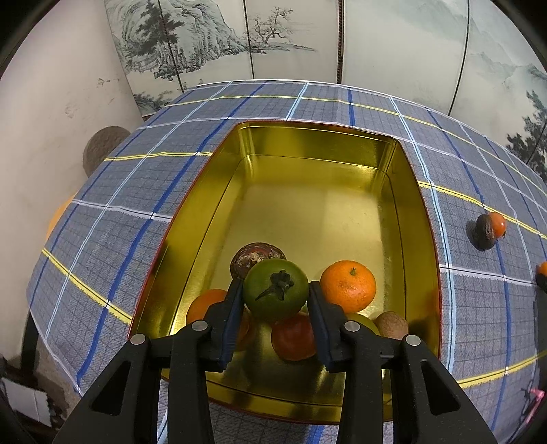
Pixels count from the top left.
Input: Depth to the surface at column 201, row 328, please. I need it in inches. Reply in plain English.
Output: In this image, the depth of the surface at column 201, row 328 is roughly 2.8 inches.
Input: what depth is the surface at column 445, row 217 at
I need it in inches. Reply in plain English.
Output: Along the camera's viewing axis, the surface at column 445, row 217 is 7.0 inches out.
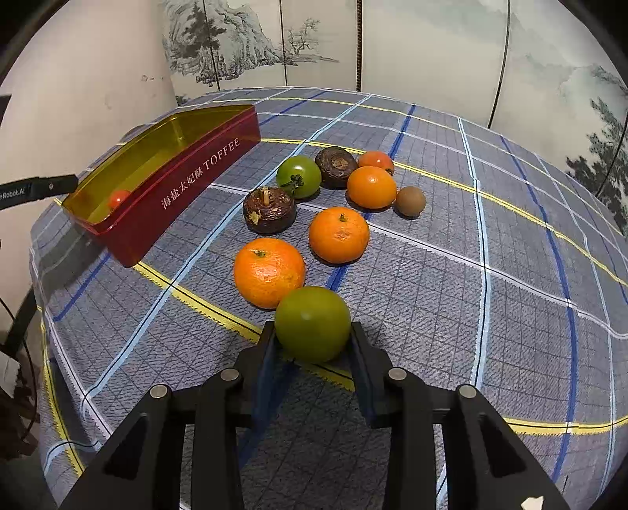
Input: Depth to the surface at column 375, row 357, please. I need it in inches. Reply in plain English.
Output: In this image, the depth of the surface at column 375, row 357 is roughly 3.4 inches.
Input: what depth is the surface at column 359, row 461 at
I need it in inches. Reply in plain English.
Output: Along the camera's viewing axis, the surface at column 359, row 461 is 3.4 inches out.
